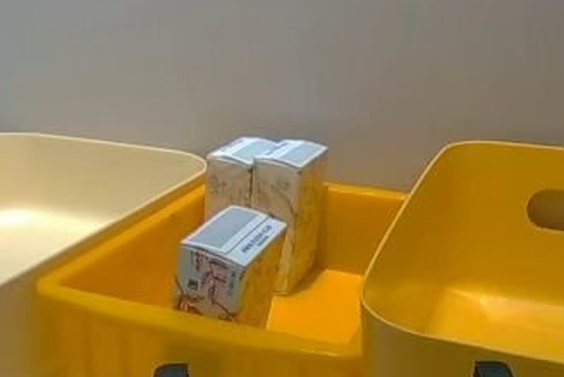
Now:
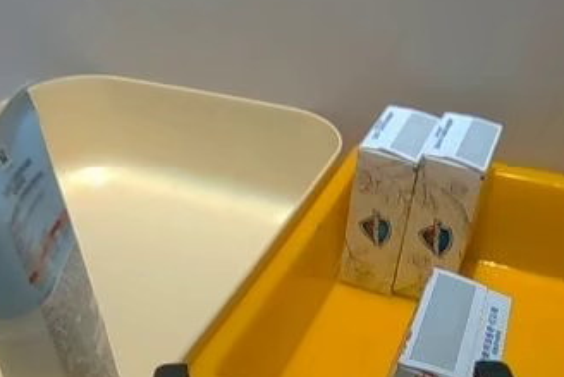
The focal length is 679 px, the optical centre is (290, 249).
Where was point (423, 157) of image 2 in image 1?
[256, 160]
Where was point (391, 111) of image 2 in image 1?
[241, 139]
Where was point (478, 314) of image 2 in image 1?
[254, 226]
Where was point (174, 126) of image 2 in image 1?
[80, 173]
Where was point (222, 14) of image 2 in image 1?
[117, 77]
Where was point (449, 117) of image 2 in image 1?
[285, 142]
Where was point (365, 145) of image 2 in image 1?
[212, 154]
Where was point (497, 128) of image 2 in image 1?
[322, 148]
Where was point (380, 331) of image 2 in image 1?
hidden
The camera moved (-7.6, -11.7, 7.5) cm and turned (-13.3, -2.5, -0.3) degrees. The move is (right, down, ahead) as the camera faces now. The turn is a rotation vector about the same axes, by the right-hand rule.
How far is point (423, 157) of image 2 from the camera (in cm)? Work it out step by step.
In image 1: (256, 160)
Lens distortion: small
Corrected for the turn = (256, 160) rotated by (13.3, 2.5, 0.3) degrees = (286, -8)
Shift in y = -8 - 157 = -165 px
Pixels from centre = -8 - 249 = -257 px
Depth = (focal length * move down - pixels from centre * move ahead) / shift = (679 * (-11.7) - (-257) * 7.5) / (-165) = (-7944.3 - (-1927.5)) / (-165) = -6016.8 / (-165) = 36.5 cm
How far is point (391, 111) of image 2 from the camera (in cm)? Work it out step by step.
In image 1: (241, 139)
Lens distortion: small
Corrected for the turn = (241, 139) rotated by (13.3, 2.5, 0.3) degrees = (270, -32)
Shift in y = -32 - 111 = -143 px
Pixels from centre = -32 - 249 = -281 px
Depth = (focal length * move down - pixels from centre * move ahead) / shift = (679 * (-11.7) - (-281) * 7.5) / (-143) = (-7944.3 - (-2107.5)) / (-143) = -5836.8 / (-143) = 40.8 cm
